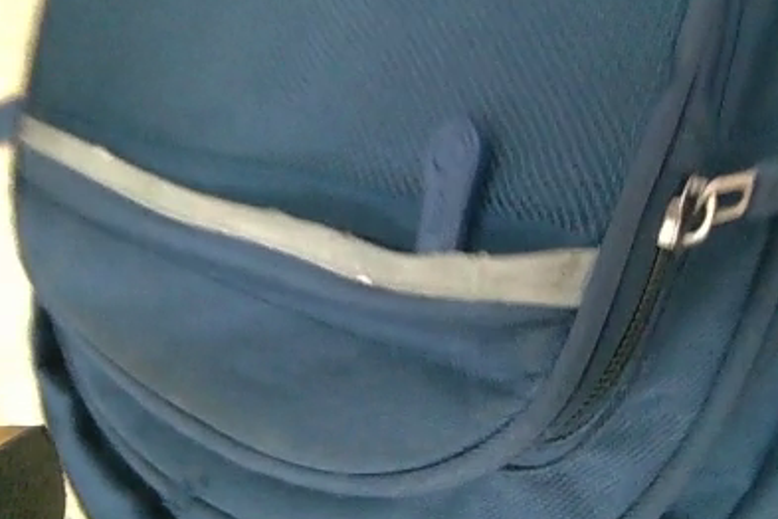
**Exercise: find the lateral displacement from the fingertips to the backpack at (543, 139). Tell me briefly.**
Best guess: 18mm right.

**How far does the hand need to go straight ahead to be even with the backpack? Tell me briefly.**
Estimated 67mm.

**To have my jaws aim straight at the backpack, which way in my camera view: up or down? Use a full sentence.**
It has to go up to point at the backpack.

